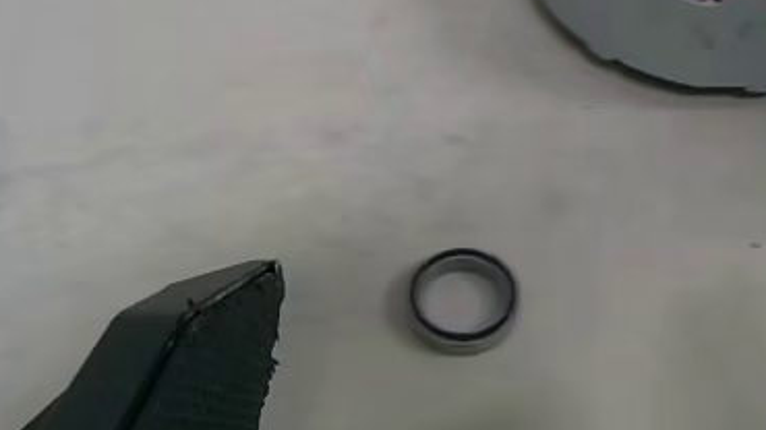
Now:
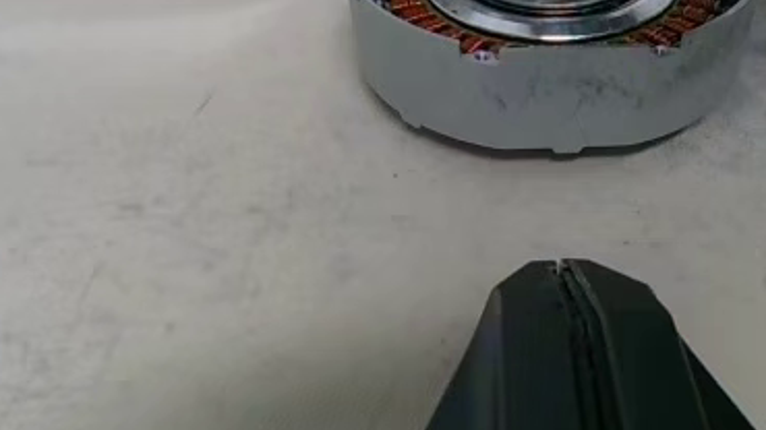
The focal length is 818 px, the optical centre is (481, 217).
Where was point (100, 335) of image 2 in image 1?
[336, 265]
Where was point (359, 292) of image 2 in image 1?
[577, 228]
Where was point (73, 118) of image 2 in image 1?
[251, 36]
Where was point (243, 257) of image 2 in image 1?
[457, 189]
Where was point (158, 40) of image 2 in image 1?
out of view
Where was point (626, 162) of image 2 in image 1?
out of view
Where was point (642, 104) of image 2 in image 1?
out of view
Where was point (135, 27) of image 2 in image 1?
out of view
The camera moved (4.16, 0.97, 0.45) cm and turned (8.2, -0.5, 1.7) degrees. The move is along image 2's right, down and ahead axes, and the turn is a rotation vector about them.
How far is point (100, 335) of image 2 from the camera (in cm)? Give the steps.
Match in image 1: (336, 265)
Lens distortion: small
Corrected for the turn = (336, 265) rotated by (-8.2, 0.5, -1.7) degrees = (344, 388)
Parallax in x = 344 - 100 = 244 px
Pixels from centre = 344 - 481 = -137 px
Depth = (focal length · move right - pixels from centre · move ahead) / parallax = (818 · 4.16 - (-137) · 0.45) / 244 = (3402.88 - (-61.65)) / 244 = 3464.53 / 244 = 14.2 cm
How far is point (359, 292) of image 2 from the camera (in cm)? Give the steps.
Match in image 1: (577, 228)
Lens distortion: small
Corrected for the turn = (577, 228) rotated by (-8.2, 0.5, -1.7) degrees = (587, 343)
Parallax in x = 587 - 359 = 228 px
Pixels from centre = 587 - 481 = 106 px
Depth = (focal length · move right - pixels from centre · move ahead) / parallax = (818 · 4.16 - 106 · 0.45) / 228 = (3402.88 - 47.7) / 228 = 3355.18 / 228 = 14.7 cm
